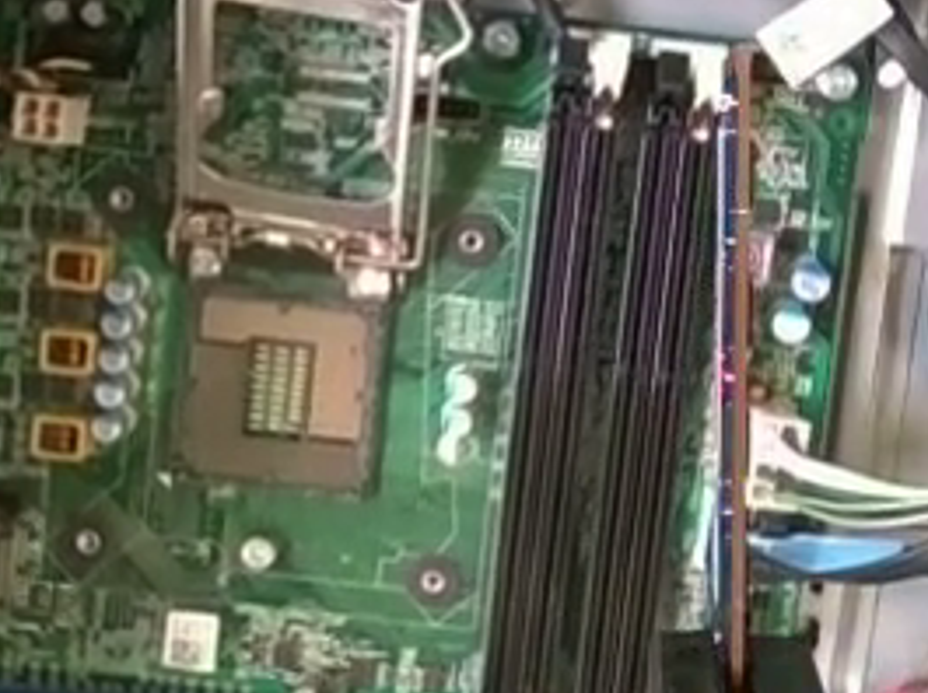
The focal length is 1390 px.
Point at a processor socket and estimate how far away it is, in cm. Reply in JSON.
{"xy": [288, 393], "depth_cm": 29.8}
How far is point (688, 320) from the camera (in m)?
0.292
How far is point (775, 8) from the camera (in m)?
0.303
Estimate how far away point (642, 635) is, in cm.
30.0
